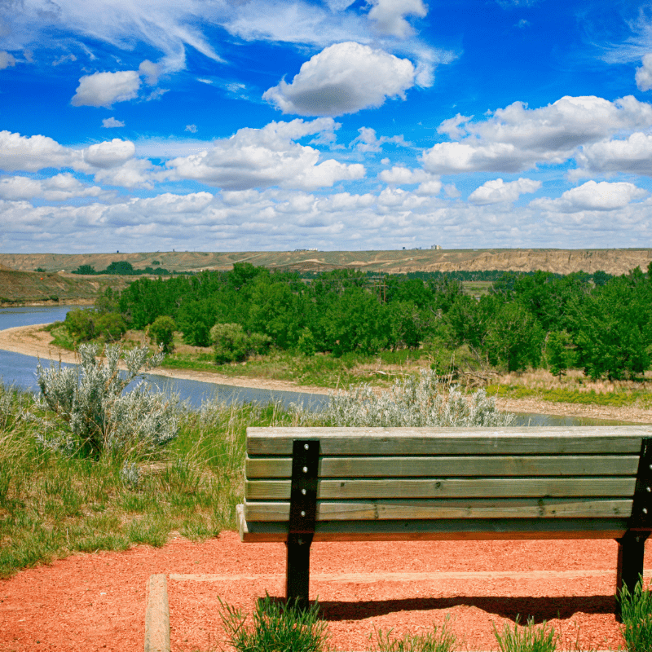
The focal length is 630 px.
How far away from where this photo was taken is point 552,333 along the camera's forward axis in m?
48.3

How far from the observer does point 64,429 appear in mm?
7097

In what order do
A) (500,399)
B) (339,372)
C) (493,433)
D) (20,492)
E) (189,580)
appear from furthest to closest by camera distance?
(339,372) → (500,399) → (20,492) → (189,580) → (493,433)

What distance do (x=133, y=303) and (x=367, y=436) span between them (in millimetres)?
80415

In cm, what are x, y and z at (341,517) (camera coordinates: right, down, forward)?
(6, 80, 268)

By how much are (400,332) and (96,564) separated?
177 feet

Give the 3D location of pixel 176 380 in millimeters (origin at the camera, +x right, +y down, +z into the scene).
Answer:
(-10930, 3963, 46482)

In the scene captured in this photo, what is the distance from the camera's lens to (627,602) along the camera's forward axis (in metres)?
2.77

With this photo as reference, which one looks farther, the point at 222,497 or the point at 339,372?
the point at 339,372

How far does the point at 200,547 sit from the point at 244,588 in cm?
140

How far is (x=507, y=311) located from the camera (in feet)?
151

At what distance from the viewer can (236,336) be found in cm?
5546

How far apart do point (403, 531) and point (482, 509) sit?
349mm

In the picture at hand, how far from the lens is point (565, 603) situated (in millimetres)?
3248

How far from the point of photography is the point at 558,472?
269 cm

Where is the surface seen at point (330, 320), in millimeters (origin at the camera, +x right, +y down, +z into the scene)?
(412, -475, 57136)

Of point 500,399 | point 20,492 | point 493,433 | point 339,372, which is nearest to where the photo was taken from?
point 493,433

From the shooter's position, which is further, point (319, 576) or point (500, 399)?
point (500, 399)

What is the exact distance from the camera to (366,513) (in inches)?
105

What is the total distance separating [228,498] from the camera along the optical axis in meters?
5.69

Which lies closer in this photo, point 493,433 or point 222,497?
point 493,433

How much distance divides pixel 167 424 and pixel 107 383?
2.71ft

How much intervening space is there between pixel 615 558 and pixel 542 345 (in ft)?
154
